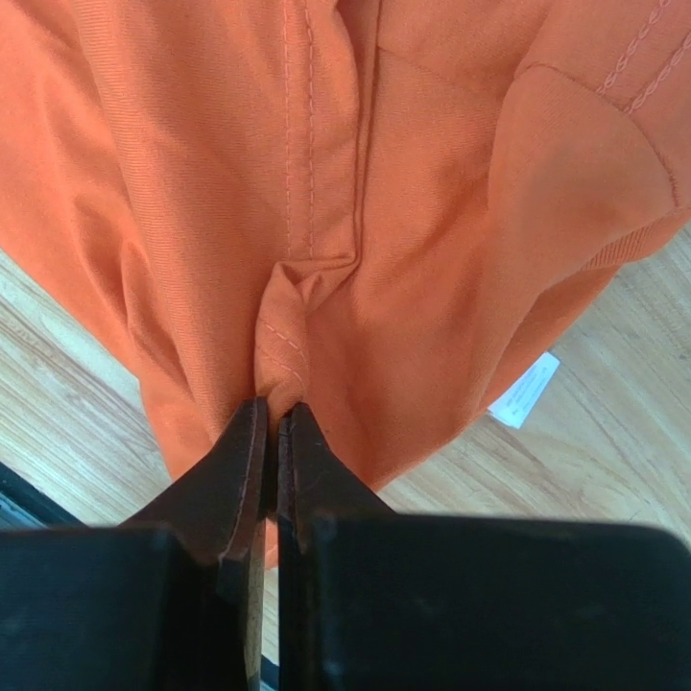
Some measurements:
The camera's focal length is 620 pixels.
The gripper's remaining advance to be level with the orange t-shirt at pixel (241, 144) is 7 cm.
